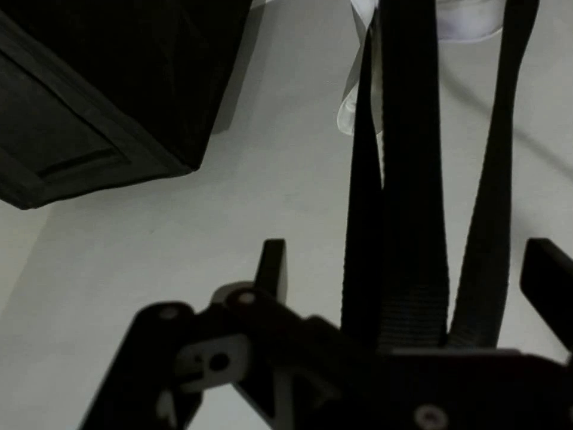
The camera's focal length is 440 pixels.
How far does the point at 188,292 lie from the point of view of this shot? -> 77.0 centimetres from the camera.
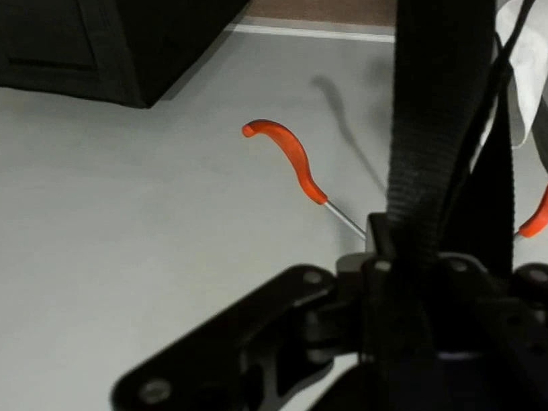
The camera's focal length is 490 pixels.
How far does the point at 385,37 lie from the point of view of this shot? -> 145.9 centimetres from the camera.
